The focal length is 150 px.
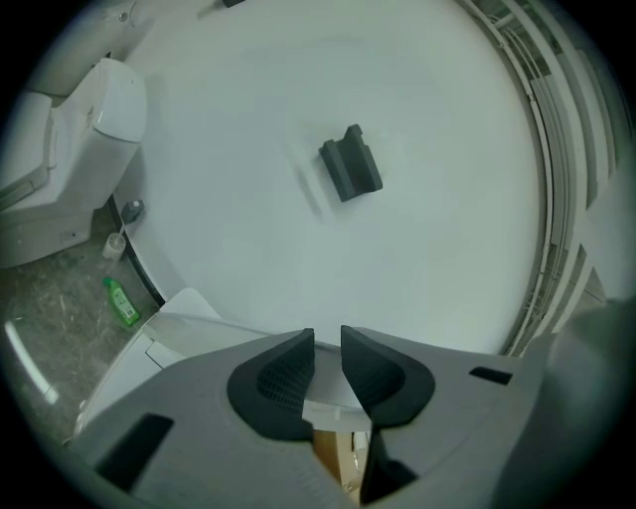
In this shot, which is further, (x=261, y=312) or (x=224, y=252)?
(x=261, y=312)

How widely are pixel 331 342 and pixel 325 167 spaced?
2.269ft

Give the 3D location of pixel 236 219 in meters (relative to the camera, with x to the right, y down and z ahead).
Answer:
(-0.275, -0.114, 0.427)

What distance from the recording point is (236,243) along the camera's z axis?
45.2 centimetres

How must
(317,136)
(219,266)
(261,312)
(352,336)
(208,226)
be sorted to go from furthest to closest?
(261,312), (219,266), (208,226), (317,136), (352,336)

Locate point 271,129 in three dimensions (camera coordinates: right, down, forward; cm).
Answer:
(-14.9, -36.4, 34.7)

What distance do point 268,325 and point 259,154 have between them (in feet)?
2.04

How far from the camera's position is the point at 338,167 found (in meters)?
0.33

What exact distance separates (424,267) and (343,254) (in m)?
0.34

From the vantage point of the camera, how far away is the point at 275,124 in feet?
1.12

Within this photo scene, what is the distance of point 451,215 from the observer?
0.46 m

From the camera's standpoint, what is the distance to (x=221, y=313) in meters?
0.55

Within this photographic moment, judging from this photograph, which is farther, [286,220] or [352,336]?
[286,220]

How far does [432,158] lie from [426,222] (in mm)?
222

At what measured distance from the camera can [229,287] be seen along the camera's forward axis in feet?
1.66

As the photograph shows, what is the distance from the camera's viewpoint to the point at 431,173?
0.40m

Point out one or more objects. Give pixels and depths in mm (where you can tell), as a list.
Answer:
- dark bracket (350,164): 355 mm
- small green bottle (122,301)

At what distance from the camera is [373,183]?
34.1cm
